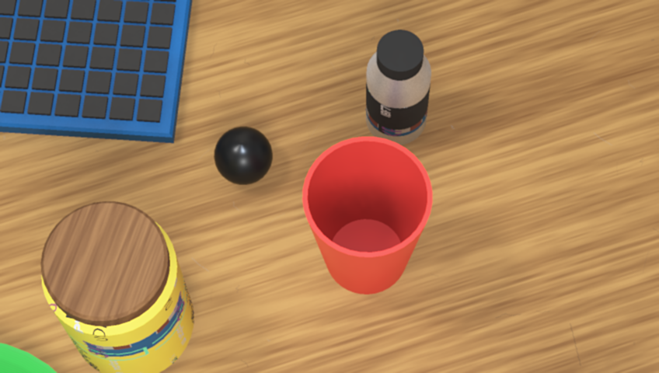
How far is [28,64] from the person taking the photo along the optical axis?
102.4 cm

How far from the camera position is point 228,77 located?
1.033 metres

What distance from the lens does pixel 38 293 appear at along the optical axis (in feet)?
3.195

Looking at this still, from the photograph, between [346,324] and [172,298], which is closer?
[172,298]

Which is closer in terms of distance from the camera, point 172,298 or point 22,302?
point 172,298

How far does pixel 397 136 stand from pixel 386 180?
2.80 inches

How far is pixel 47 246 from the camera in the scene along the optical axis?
85.2cm

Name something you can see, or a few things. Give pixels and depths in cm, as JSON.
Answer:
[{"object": "ball", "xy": [243, 155], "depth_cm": 96.8}, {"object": "jar", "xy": [117, 288], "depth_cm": 84.1}]

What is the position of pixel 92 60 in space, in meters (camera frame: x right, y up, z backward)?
(-0.166, 0.088, -1.021)

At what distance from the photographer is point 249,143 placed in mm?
970

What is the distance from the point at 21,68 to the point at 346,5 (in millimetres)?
236

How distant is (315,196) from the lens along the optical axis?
910mm

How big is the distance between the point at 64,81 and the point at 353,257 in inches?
10.63

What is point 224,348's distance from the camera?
0.957 metres

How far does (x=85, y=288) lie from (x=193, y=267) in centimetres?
14.6

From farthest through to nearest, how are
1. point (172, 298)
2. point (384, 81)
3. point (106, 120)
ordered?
point (106, 120) > point (384, 81) > point (172, 298)

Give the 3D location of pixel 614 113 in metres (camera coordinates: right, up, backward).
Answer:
(0.199, 0.051, -1.017)

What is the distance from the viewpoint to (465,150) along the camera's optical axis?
1.009m
